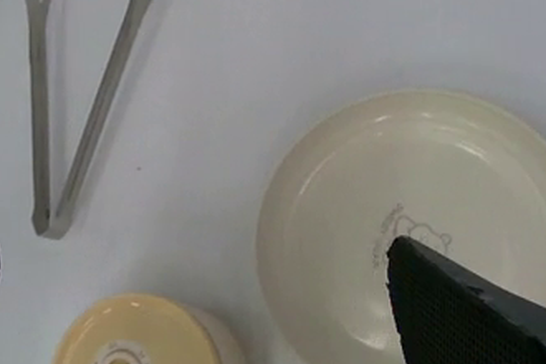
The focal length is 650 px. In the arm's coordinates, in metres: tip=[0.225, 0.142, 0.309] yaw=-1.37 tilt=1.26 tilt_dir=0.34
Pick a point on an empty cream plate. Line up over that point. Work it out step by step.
Empty cream plate: at (429, 221)
Going straight down, the gripper lands at: (370, 345)
Offset right in the picture ~ 0.044 m
Offset up in the picture ~ 0.076 m
Picture right, in the arm's axes = (cos(yaw), sin(yaw)) = (cos(-1.37), sin(-1.37)) = (0.199, -0.980)
Picture up, in the arm's axes = (-sin(yaw), cos(yaw)) = (0.980, 0.199)
Move = offset right * picture right + offset up * picture up = 0.044 * (0.199, -0.980) + 0.076 * (0.980, 0.199) = (0.083, -0.028) m
Goal = tip + move = (0.225, 0.142) + (0.083, -0.028) = (0.308, 0.114) m
Distance to move = sqrt(0.083**2 + (-0.028)**2) = 0.088 m
Lined up before the move (within 0.02 m)? 0.088 >= 0.02, so no
